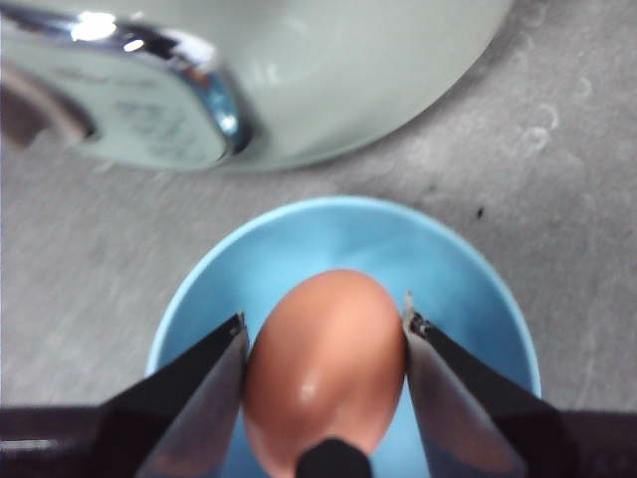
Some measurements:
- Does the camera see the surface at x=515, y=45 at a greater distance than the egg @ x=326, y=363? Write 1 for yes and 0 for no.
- 1
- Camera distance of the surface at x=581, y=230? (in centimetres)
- 20.2 cm
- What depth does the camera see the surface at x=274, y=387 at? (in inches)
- 4.0 in
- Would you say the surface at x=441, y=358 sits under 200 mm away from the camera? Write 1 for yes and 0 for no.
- 1
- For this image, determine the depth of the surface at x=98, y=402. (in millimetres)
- 193 mm
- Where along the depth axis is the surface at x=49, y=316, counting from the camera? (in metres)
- 0.200 m
